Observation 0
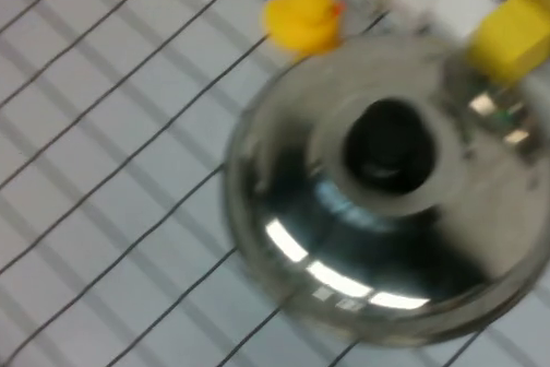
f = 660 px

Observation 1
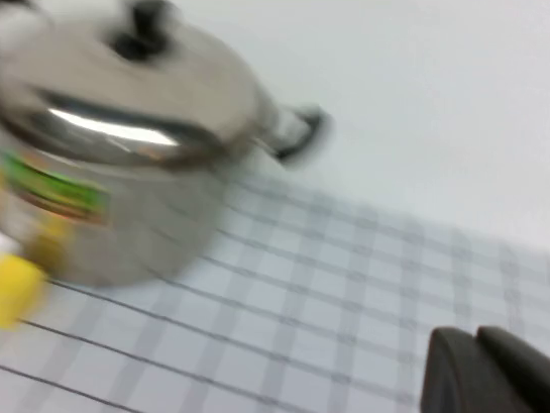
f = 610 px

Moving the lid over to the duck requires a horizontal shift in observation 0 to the left.
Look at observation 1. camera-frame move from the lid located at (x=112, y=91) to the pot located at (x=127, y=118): 0.01 m to the right, 0.02 m down and 0.01 m back
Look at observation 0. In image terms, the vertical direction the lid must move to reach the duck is up.
